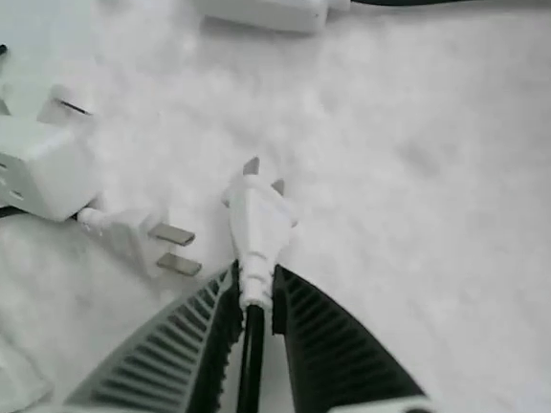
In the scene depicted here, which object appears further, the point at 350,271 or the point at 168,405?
the point at 350,271

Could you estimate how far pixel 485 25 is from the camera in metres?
0.13

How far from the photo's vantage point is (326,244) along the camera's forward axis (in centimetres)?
13.6

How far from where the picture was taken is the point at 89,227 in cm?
15.0

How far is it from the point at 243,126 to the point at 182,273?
0.174ft

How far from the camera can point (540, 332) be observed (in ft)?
0.40

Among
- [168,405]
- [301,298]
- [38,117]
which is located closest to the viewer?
[168,405]

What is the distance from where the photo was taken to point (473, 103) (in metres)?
0.13

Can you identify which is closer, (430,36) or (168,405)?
(168,405)

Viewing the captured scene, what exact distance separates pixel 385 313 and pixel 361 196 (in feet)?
0.12

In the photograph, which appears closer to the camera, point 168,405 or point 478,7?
point 168,405

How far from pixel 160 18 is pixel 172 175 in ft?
0.20

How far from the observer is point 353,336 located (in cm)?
9.9

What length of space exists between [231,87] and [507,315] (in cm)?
10.9

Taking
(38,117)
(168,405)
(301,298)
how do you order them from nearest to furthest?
1. (168,405)
2. (301,298)
3. (38,117)

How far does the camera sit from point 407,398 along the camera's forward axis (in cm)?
8.1

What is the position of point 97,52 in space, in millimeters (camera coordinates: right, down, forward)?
(-69, -60, 166)

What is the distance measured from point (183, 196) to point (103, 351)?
0.199 feet

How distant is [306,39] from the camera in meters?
0.14

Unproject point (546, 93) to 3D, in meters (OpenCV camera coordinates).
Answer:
(0.076, -0.032, 0.124)

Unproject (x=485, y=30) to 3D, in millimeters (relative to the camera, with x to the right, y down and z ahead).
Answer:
(62, -52, 128)

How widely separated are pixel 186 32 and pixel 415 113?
3.37 inches

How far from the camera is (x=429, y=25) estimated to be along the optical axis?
133mm
